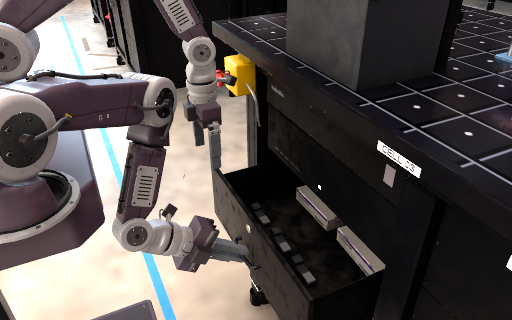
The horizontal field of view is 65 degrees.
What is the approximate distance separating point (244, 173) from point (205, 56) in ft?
1.196

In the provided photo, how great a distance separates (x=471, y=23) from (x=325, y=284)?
31.26 inches

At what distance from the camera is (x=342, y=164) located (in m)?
0.800

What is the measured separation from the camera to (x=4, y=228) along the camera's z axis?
1.547ft

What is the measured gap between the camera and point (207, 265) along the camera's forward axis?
168.4 centimetres

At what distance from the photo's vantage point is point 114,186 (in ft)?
7.093

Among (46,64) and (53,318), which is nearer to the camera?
(53,318)

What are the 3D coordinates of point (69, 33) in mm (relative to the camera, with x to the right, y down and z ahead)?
(-2204, -1495, 4749)

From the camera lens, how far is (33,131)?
0.464m

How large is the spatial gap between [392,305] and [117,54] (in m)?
3.585

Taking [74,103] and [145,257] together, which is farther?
[145,257]

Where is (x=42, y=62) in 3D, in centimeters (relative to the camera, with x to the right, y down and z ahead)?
(-206.1, -94.1, 388.1)

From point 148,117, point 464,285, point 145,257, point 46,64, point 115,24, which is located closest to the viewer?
point 464,285

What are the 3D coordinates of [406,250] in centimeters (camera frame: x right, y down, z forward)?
(24.3, 14.6, 65.0)

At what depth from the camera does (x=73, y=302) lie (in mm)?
1532

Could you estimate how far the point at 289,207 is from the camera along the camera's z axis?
1.156 meters

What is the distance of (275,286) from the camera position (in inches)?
32.57

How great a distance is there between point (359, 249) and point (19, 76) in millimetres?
807

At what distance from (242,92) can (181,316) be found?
2.979ft

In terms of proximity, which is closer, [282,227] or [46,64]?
[282,227]

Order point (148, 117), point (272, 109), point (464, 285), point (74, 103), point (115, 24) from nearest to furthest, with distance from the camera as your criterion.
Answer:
point (74, 103) → point (464, 285) → point (148, 117) → point (272, 109) → point (115, 24)

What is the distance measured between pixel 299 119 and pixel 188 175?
1432 millimetres

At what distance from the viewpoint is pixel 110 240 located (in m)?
1.814
